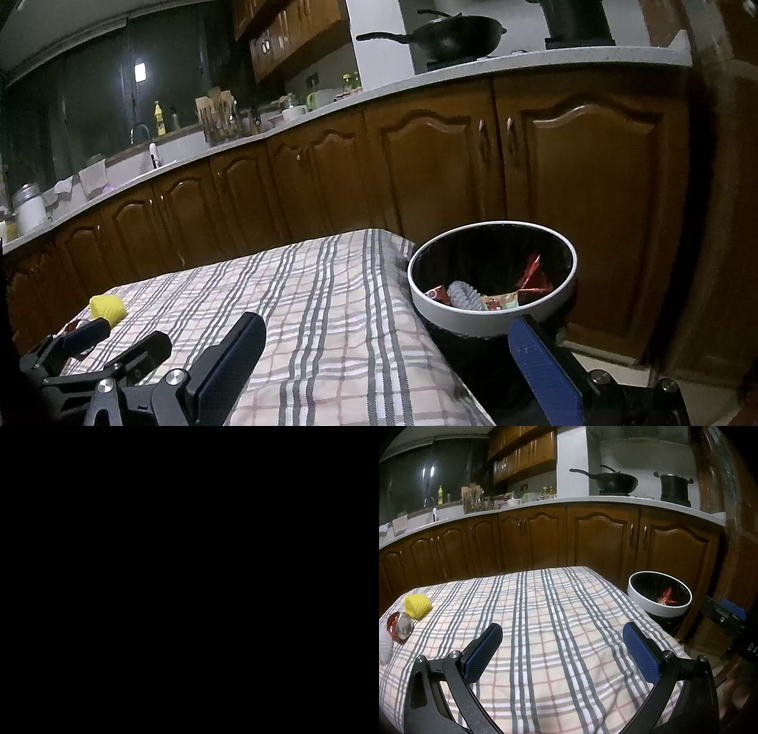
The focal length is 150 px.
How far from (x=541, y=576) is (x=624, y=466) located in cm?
127.3

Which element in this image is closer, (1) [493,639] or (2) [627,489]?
(1) [493,639]

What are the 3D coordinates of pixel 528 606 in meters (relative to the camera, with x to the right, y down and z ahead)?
(-0.076, 0.056, 0.329)

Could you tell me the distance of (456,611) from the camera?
0.297 m

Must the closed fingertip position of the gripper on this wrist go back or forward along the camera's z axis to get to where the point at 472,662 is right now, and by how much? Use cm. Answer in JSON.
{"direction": "back", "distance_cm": 7.1}

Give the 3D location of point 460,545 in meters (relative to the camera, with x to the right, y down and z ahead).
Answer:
(-0.974, -0.356, 1.132)

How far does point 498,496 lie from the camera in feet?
5.319

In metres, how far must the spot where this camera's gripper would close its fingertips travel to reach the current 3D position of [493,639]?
0.064

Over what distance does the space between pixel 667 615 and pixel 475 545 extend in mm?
1563

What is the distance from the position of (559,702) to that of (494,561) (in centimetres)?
160.1

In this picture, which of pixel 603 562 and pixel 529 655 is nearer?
pixel 529 655

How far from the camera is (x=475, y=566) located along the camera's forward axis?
4.355ft

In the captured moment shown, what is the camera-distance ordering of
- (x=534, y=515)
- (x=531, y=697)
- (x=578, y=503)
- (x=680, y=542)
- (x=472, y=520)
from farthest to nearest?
(x=472, y=520), (x=534, y=515), (x=578, y=503), (x=680, y=542), (x=531, y=697)

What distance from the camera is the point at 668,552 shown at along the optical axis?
0.574 metres

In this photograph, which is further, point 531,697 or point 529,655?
point 529,655

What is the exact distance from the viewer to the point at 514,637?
9.48 inches

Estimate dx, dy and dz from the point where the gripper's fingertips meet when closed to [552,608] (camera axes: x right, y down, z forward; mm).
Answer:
(-21, 23, 191)

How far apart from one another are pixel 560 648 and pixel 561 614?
0.091m

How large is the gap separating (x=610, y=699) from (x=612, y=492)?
105.4 cm

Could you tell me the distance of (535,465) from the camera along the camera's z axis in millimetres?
1157

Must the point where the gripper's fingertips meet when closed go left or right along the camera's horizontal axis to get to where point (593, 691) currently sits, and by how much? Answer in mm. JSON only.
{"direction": "right", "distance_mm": 41}

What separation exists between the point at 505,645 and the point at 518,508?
1194mm

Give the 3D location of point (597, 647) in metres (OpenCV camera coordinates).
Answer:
(0.058, 0.106, 0.218)

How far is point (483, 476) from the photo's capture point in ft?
4.983

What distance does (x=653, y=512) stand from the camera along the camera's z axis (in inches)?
21.54

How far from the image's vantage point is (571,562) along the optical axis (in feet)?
3.237

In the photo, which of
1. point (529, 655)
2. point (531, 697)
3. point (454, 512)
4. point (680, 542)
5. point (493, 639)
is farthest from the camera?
point (454, 512)
